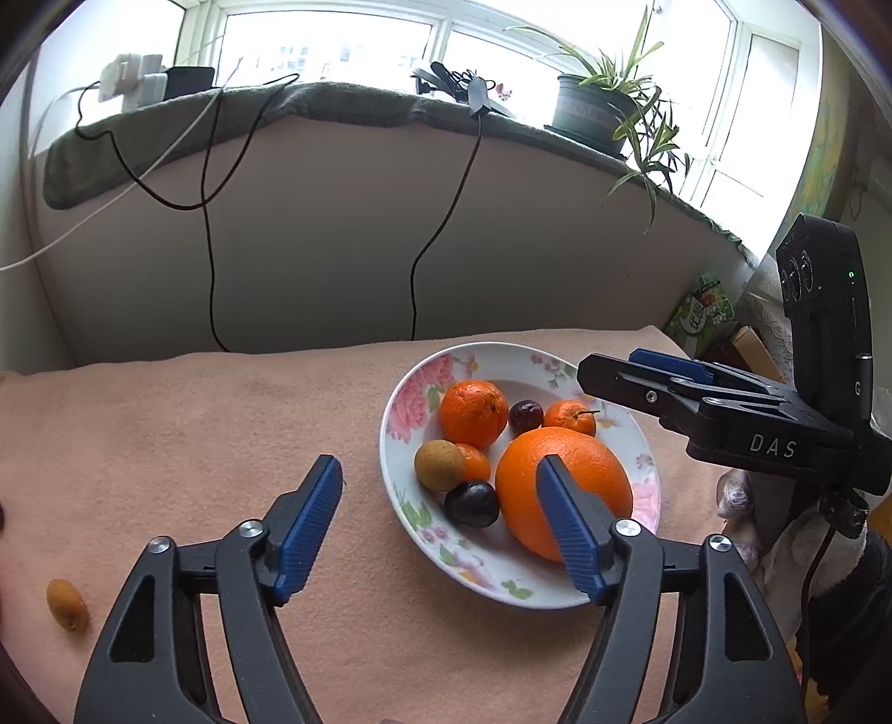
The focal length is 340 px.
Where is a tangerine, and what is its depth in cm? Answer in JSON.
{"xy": [472, 408], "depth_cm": 18.8}
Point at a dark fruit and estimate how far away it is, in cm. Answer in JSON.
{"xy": [472, 504], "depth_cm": 15.5}
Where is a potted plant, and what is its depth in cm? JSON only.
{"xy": [605, 99], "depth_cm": 32.9}
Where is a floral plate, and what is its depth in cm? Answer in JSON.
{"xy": [488, 559], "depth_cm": 14.5}
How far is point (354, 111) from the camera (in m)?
0.245
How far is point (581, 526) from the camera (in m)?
0.075
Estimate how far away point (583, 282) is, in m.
0.509
